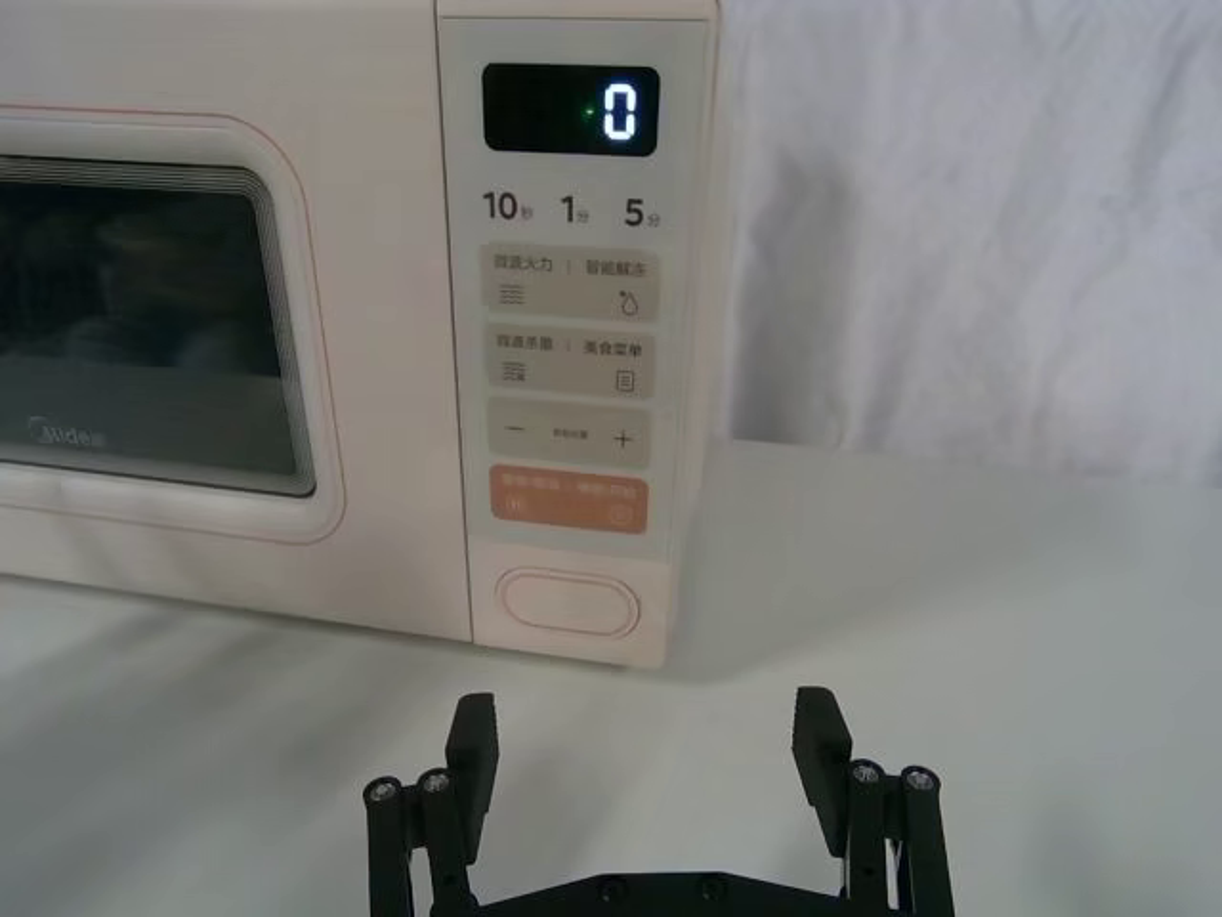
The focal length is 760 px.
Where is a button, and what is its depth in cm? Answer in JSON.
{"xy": [554, 600], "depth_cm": 29.7}
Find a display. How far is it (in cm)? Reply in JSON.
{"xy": [541, 106], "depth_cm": 22.0}
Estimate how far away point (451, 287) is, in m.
0.249
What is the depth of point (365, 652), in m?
0.326
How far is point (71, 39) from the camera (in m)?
0.233
